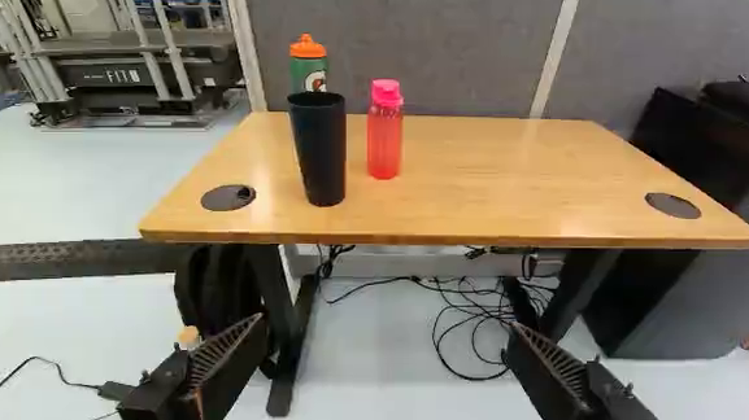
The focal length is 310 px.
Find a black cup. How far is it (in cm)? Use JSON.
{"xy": [317, 113], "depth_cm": 45.0}
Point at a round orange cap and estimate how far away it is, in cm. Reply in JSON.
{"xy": [305, 48], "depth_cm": 60.8}
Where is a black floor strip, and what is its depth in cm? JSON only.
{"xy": [92, 257], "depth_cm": 148.1}
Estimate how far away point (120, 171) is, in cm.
214.3
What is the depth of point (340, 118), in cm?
47.6
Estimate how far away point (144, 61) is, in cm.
239.2
